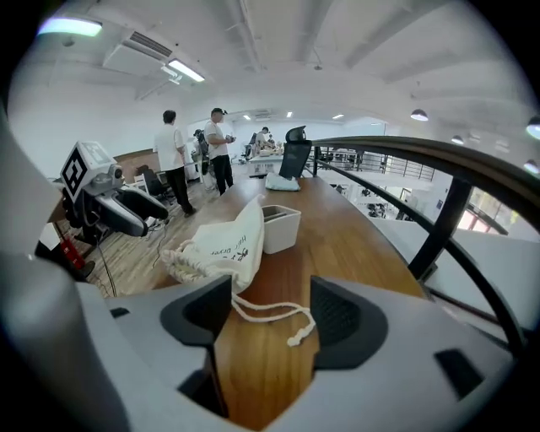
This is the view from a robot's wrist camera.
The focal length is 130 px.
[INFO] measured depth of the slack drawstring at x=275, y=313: 16.4 cm.
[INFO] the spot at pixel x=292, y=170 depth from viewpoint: 126.1 cm.
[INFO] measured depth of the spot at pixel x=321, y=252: 26.8 cm.
